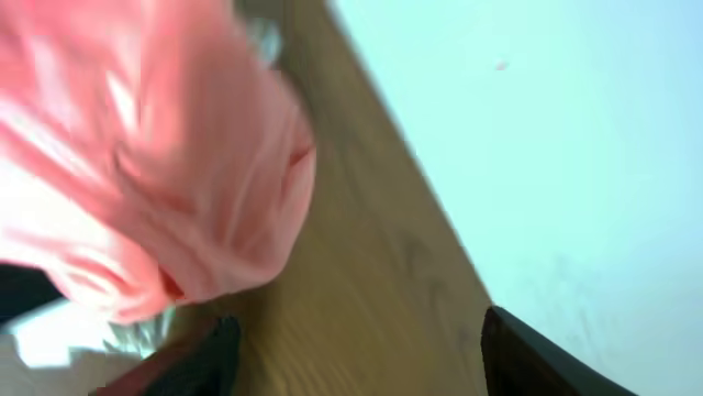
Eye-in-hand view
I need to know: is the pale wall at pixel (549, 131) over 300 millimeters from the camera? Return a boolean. true
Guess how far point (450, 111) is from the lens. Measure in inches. 18.2 inches
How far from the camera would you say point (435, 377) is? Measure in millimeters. 528 millimeters
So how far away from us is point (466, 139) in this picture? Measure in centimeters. 47.3 centimeters
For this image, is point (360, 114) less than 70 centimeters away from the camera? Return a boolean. true
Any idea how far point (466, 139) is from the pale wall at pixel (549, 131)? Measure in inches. 4.0 inches
